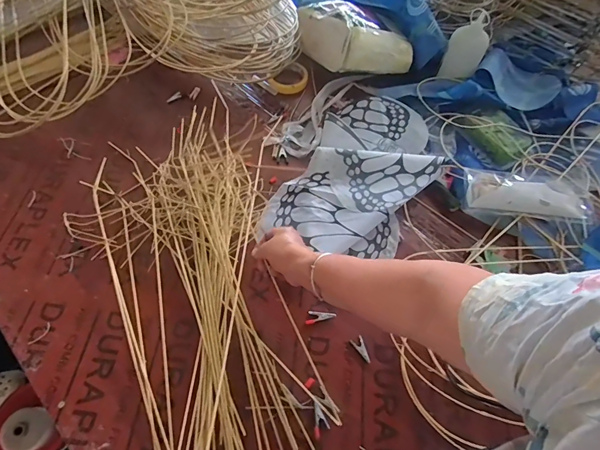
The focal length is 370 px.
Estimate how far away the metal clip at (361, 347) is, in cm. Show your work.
Opposite edges: (357, 338), (370, 362)
Real size ~ 4.1 cm
Apparent size = sqrt((370 - 357)**2 + (362 - 338)**2) = 27 px
Depth = focal length * real size / apparent size = 370 * 4.1 / 27 = 56.2 cm
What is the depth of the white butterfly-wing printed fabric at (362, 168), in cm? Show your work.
Opposite edges: (402, 103), (319, 252)
Real size ~ 32.4 cm
Apparent size = sqrt((402 - 319)**2 + (252 - 103)**2) = 171 px
Depth = focal length * real size / apparent size = 370 * 32.4 / 171 = 70.1 cm
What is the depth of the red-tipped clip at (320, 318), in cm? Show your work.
Opposite edges: (307, 313), (336, 316)
Real size ~ 4.5 cm
Apparent size = sqrt((336 - 307)**2 + (316 - 313)**2) = 29 px
Depth = focal length * real size / apparent size = 370 * 4.5 / 29 = 57.4 cm
